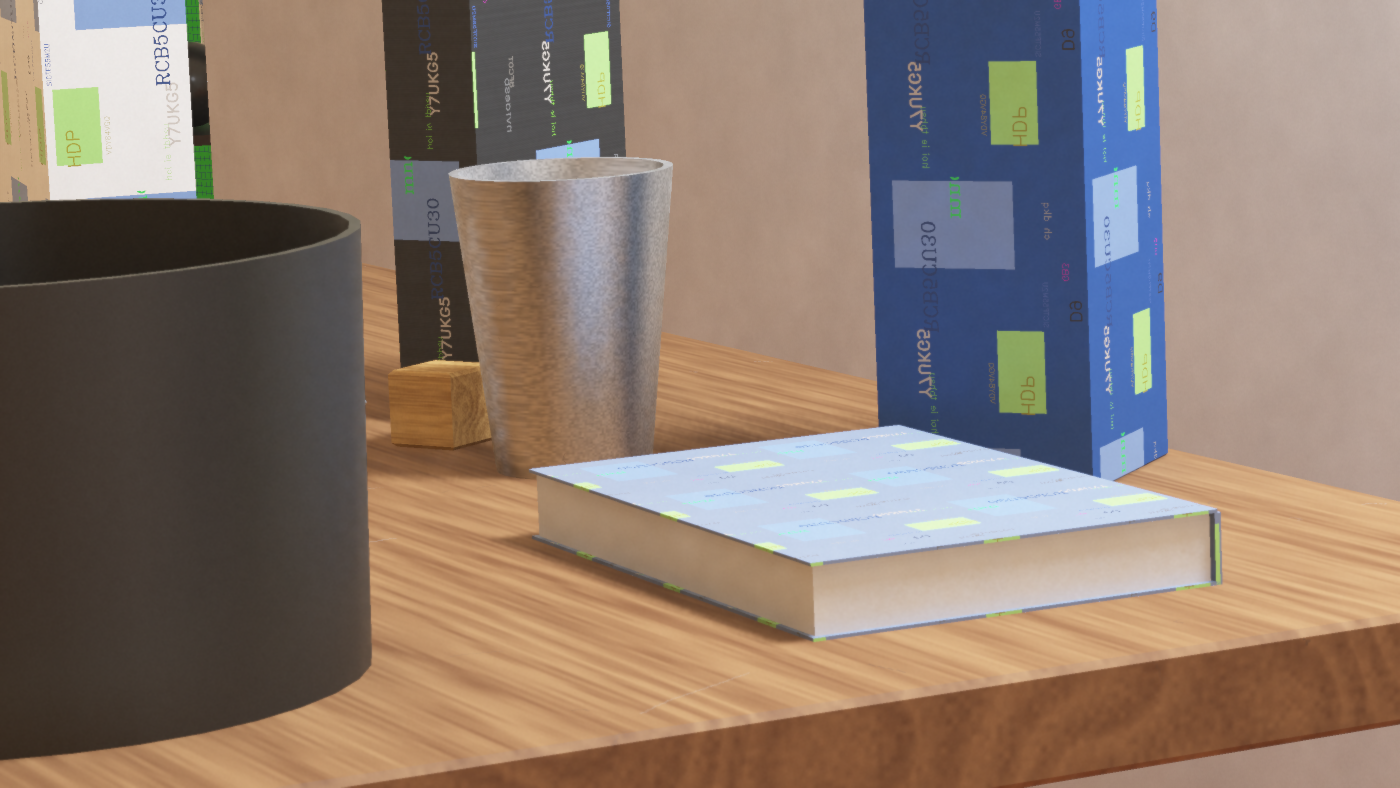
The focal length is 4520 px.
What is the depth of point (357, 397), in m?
1.163
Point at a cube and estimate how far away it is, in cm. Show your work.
Position in the image: (438, 406)
Edge pixels: (390, 408), (485, 403)
Size in pixels = sqrt((485 - 390)^2 + (408 - 403)^2) = 95 px
Real size: about 3.2 cm
Distance = focal length * real size / size in pixels = 4520 * 3.2 / 95 = 152.3 cm
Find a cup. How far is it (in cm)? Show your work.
Position in the image: (566, 303)
Edge pixels: (474, 327), (663, 297)
Size in pixels = sqrt((663 - 474)^2 + (327 - 297)^2) = 191 px
Real size: about 6.2 cm
Distance = focal length * real size / size in pixels = 4520 * 6.2 / 191 = 146.7 cm
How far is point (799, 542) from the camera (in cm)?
121.5
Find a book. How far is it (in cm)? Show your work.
Position in the image: (875, 530)
Edge pixels: (600, 563), (1169, 496)
Size in pixels = sqrt((1169 - 600)^2 + (563 - 496)^2) = 573 px
Real size: about 16.7 cm
Distance = focal length * real size / size in pixels = 4520 * 16.7 / 573 = 131.7 cm
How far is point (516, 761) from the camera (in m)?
1.078
